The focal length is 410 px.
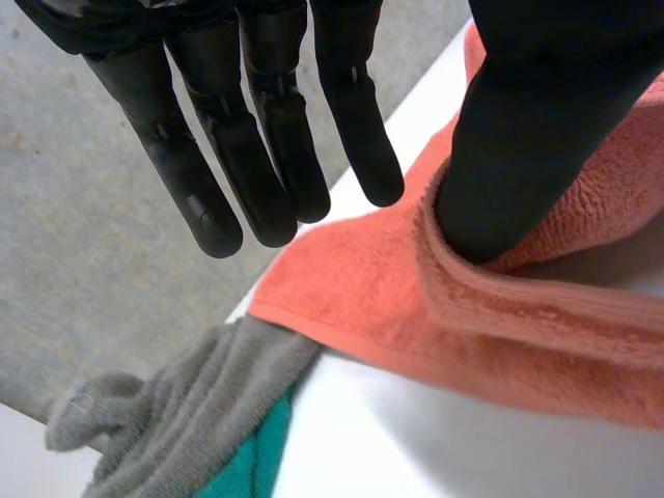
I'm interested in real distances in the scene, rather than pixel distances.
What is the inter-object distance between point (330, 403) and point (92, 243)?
511 mm

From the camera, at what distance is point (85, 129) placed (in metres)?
0.603

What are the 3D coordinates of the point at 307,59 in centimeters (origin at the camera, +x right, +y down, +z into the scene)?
(-4.4, -33.4, 70.2)

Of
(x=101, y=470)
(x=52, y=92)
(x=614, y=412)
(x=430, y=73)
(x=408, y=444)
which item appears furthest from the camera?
(x=430, y=73)

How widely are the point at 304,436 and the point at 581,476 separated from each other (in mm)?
186

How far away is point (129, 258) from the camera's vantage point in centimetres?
64.2

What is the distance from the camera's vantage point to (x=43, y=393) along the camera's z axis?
0.621 m

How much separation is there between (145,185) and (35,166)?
0.486 ft

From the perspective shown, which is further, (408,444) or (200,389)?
(200,389)

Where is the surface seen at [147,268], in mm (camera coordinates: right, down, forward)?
(-298, 25, 653)

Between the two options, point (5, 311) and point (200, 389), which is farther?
point (5, 311)

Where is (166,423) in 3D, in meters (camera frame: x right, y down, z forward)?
(-0.127, 0.131, 0.309)

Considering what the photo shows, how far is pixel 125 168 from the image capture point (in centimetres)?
62.7

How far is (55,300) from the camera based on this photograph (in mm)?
614

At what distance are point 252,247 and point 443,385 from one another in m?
0.532

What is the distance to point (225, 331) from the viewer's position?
15.58 inches

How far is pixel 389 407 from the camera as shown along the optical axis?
241mm

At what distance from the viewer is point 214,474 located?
0.268m

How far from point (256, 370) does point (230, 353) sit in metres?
0.033

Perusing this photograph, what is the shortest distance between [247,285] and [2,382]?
38.4 centimetres

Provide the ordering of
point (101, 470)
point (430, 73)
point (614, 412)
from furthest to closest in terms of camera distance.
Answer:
1. point (430, 73)
2. point (101, 470)
3. point (614, 412)

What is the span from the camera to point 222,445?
0.915ft

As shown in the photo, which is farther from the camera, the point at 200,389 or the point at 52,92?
the point at 52,92
